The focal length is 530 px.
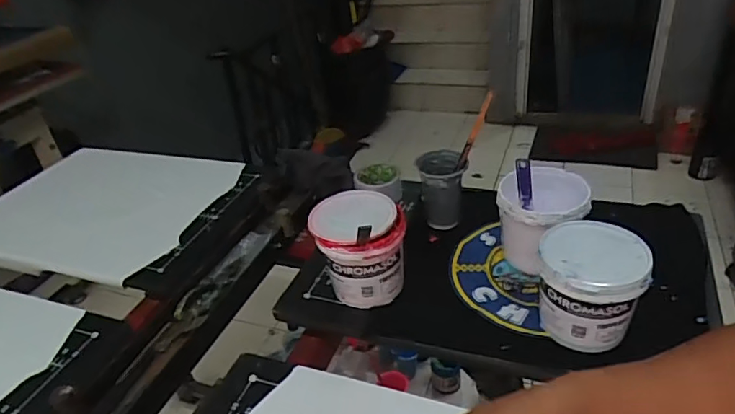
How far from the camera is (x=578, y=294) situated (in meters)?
0.623

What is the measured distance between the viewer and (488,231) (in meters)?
0.906

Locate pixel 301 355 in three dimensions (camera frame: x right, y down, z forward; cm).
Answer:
(-10.9, 24.5, 87.4)

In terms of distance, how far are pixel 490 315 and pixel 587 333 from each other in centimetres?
13.4

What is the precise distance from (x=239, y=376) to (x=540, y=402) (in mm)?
480

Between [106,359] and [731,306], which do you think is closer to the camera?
[106,359]

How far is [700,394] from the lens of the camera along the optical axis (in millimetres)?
346

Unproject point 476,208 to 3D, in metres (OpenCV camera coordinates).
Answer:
(0.211, 0.002, 1.019)

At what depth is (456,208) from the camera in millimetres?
1014

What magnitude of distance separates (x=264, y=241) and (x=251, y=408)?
1.097 ft

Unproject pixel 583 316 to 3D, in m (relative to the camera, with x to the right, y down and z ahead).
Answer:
(0.263, 0.134, 0.644)

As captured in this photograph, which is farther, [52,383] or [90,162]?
[90,162]

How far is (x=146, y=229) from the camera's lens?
1.233 metres

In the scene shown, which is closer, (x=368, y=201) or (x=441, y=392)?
(x=368, y=201)

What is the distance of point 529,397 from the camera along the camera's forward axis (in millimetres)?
335

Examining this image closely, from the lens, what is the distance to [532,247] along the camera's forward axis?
30.77 inches

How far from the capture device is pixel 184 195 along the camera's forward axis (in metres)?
1.247

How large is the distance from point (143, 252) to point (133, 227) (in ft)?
0.205

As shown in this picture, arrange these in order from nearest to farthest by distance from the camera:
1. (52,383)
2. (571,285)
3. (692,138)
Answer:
1. (571,285)
2. (52,383)
3. (692,138)

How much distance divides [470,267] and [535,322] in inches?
5.68

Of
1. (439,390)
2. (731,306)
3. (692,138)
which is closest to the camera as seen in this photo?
(439,390)

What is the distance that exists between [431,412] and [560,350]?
190 millimetres

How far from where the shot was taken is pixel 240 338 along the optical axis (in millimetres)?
1797
